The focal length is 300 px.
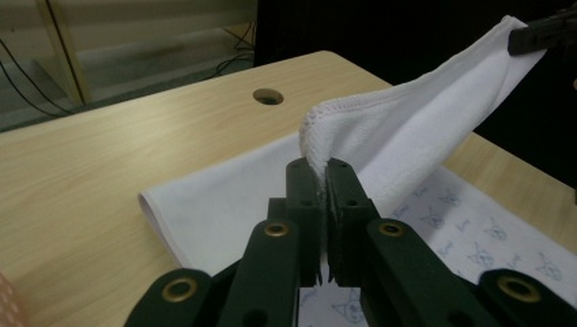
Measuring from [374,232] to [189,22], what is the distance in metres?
1.728

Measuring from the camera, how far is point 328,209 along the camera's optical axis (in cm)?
9.4

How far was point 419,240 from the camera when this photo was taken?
0.067 meters

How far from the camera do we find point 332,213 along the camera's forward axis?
0.283 feet

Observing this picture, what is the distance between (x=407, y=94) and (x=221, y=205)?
0.210 meters

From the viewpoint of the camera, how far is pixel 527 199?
40.4 centimetres

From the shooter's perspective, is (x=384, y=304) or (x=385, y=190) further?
(x=385, y=190)

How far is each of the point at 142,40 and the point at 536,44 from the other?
1540mm

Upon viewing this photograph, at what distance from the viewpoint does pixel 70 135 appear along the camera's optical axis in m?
0.339

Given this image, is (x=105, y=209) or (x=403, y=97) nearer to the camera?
(x=403, y=97)

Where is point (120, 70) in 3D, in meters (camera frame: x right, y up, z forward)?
(-0.906, 0.503, 1.579)

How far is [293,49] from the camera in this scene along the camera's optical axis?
4.352 ft

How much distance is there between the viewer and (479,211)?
370 millimetres

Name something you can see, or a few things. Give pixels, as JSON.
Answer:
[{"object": "towel", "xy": [408, 128]}]

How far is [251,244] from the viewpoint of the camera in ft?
0.217

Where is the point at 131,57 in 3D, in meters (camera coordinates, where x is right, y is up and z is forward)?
(-0.898, 0.604, 1.674)

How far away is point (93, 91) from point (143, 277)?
4.872 ft

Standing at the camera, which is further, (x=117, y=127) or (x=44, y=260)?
(x=117, y=127)
